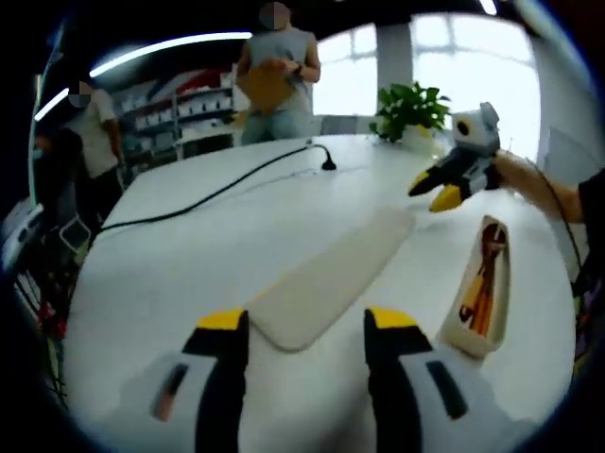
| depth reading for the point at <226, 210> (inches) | 11.0 |
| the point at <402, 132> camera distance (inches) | 32.8 |
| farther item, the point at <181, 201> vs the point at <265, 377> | point at <181, 201> |
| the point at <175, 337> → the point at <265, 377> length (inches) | 3.0 |
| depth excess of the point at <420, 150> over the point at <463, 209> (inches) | 18.4 |
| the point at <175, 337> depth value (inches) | 4.2 |
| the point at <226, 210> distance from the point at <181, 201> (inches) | 4.9 |
